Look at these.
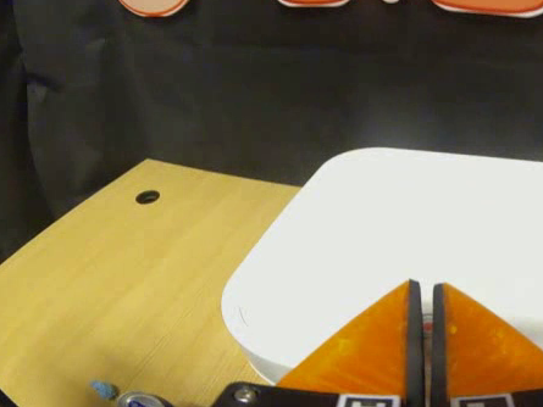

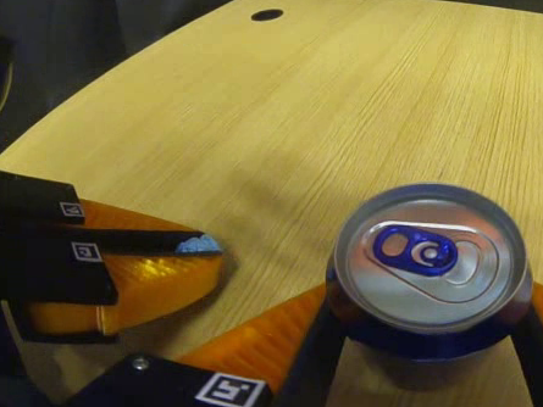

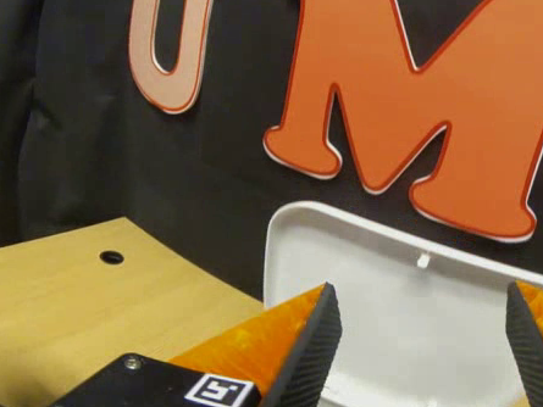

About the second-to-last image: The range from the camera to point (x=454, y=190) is 112 millimetres.
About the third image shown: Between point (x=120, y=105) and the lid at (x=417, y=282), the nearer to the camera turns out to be the lid at (x=417, y=282).
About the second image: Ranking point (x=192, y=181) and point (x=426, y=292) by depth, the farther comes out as point (x=192, y=181).
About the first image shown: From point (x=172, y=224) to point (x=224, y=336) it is 310 millimetres.
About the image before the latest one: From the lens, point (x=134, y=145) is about 416 millimetres away.
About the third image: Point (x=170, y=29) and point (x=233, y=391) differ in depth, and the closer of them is point (x=233, y=391).
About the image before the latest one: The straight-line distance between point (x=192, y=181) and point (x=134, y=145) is 116 millimetres.
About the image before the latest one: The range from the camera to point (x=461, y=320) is 94 millimetres.
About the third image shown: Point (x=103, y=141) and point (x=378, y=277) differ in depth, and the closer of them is point (x=378, y=277).
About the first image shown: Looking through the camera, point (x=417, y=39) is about 420 millimetres away.
